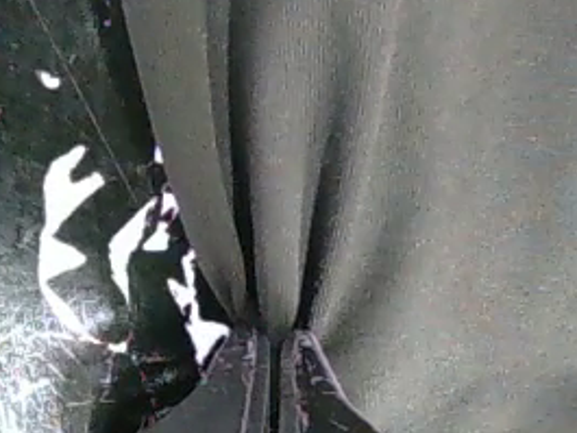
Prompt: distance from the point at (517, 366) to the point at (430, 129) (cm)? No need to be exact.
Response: 6

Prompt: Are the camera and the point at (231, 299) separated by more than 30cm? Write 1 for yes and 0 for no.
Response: 0

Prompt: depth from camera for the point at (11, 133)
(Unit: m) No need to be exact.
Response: 0.11

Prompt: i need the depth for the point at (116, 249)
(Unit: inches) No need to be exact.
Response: 5

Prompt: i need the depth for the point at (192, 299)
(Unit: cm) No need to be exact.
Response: 14

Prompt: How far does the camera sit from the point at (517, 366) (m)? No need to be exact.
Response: 0.17

